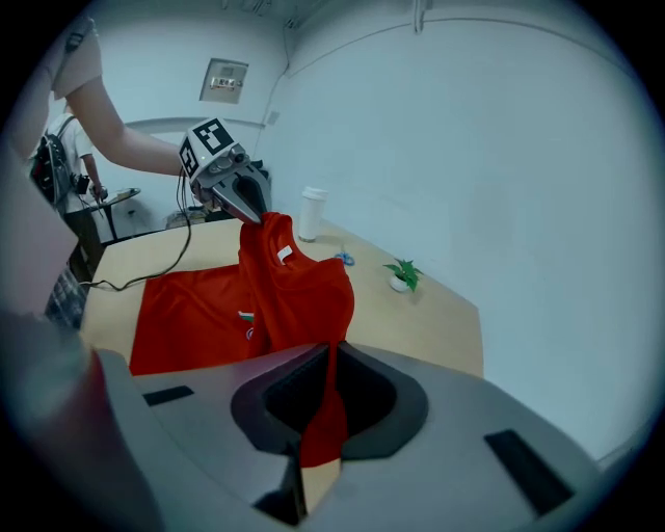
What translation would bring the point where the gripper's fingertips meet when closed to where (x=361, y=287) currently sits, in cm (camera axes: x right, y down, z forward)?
(8.4, 0.8, 33.6)

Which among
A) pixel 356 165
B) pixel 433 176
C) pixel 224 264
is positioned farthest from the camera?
pixel 356 165

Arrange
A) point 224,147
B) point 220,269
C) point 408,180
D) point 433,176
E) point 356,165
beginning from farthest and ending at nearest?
point 356,165
point 408,180
point 433,176
point 220,269
point 224,147

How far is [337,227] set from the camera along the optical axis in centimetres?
83.4

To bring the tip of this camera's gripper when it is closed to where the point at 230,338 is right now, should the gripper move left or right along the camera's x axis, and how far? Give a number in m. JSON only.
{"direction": "left", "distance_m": 0.161}

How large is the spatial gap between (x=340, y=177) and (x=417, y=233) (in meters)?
0.608

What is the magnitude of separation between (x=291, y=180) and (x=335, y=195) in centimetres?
65.4

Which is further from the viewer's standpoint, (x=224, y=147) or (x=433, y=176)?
(x=433, y=176)

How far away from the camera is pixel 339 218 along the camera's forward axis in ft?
3.334

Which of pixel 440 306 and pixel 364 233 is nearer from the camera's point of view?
pixel 440 306

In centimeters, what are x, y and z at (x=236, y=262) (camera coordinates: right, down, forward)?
(-26.7, -1.0, 38.9)

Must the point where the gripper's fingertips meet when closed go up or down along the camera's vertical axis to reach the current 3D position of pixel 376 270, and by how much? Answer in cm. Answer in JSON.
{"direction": "up", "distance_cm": 3.6}

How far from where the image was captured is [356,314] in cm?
35.2

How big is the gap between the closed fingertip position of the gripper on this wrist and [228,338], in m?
0.206

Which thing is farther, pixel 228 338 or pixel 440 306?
pixel 440 306

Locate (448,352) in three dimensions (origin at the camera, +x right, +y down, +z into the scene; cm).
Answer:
(27.7, 21.1, 30.4)

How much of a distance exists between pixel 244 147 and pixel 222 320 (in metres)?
2.224

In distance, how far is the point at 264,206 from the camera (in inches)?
9.89

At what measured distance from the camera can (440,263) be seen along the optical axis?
605 millimetres

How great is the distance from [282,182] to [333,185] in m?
0.817

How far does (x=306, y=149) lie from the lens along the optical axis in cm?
112.6

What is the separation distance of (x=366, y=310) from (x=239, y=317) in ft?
0.910

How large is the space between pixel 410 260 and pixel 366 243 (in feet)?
0.751

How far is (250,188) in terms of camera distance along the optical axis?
0.251m

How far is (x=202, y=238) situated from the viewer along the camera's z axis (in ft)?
1.427

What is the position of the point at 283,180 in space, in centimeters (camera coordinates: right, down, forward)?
(-53.1, -89.2, 147.5)

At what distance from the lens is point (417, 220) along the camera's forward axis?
0.648 m
